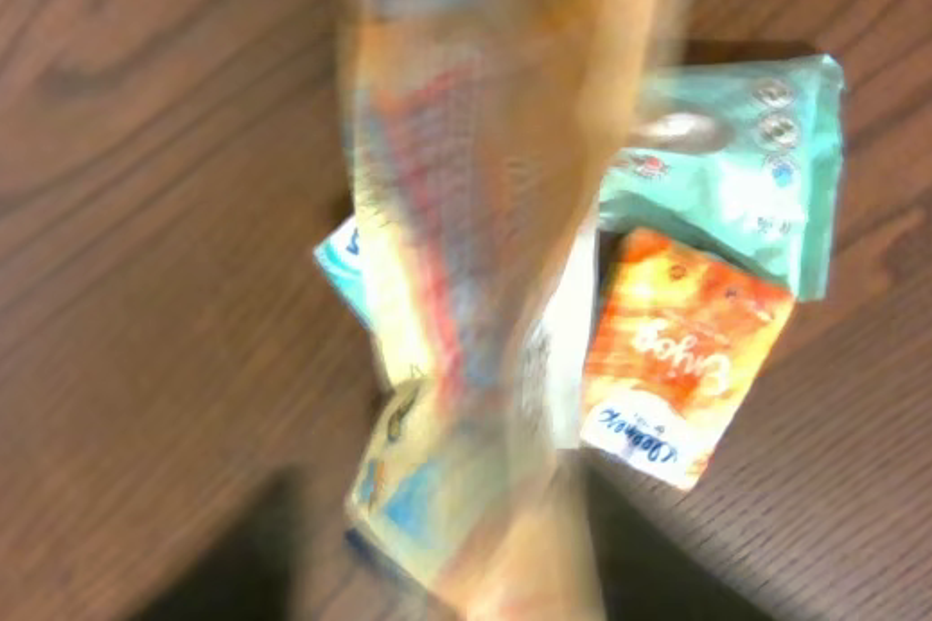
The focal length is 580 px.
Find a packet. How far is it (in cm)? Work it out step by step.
Location: (692, 318)
Edge pixels: (624, 460), (715, 258)
Span in the image = sqrt((715 - 624)**2 + (460 - 258)**2) = 222 px
Real span ~ 7.5 cm
Depth = focal length * real span / span in the image = 580 * 7.5 / 222 = 19.6 cm
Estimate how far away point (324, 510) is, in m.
0.246
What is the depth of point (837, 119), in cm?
19.9
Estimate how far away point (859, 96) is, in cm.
19.9
